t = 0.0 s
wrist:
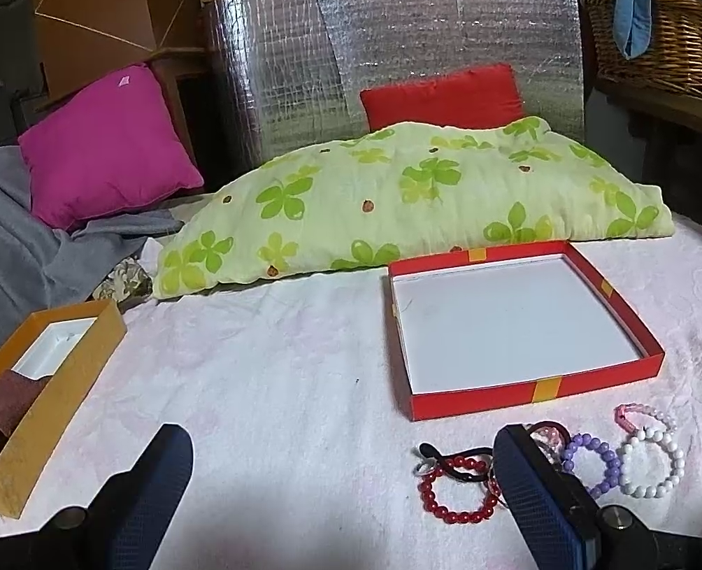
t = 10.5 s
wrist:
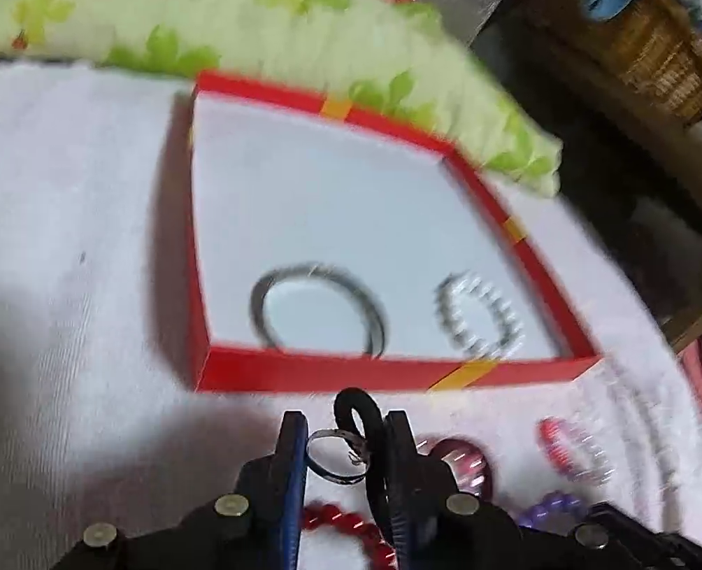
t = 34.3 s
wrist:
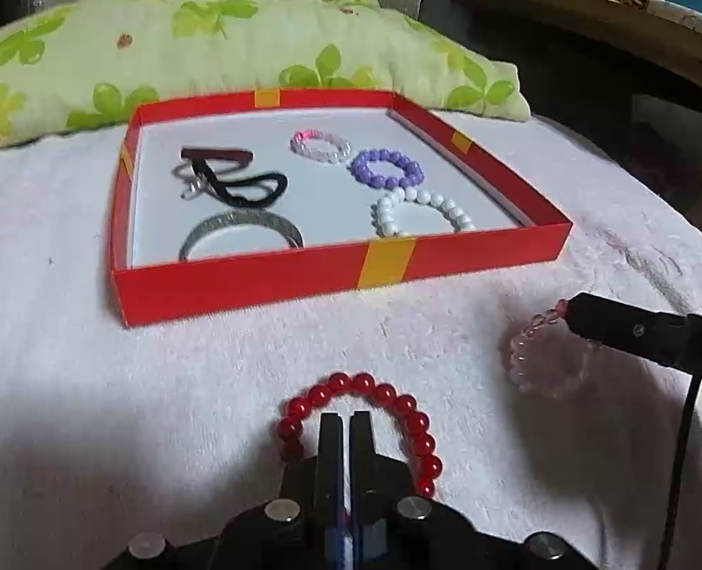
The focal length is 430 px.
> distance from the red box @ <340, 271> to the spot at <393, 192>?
10.4 centimetres
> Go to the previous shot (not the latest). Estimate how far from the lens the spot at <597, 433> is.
25.5 centimetres
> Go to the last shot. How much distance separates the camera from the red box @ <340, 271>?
20.1 centimetres
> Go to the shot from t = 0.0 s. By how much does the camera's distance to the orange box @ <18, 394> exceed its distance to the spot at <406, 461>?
7.6 centimetres
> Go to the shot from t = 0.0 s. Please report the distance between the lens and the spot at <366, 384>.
42.7 centimetres
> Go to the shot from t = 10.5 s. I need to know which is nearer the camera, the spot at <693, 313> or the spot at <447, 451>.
the spot at <447, 451>
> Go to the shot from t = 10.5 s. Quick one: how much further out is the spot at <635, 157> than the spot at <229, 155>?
58.9 centimetres
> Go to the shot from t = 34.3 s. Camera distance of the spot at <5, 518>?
9.8 centimetres
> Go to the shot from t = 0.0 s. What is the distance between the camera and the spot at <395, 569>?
25.4 centimetres
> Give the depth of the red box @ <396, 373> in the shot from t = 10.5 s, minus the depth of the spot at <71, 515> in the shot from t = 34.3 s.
7.1 centimetres
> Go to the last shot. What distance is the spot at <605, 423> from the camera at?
16.9 centimetres
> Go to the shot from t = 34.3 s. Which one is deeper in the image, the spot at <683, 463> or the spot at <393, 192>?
the spot at <393, 192>
